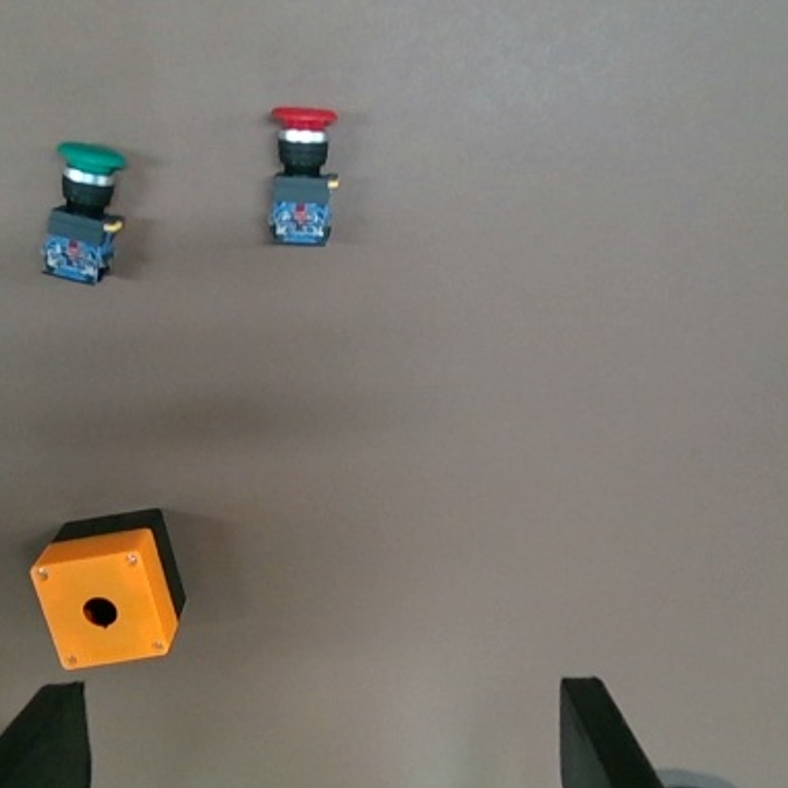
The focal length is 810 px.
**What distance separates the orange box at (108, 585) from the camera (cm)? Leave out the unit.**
51.3

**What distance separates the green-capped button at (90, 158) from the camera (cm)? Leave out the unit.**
46.1

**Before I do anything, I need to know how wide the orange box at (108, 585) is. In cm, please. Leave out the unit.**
9.0

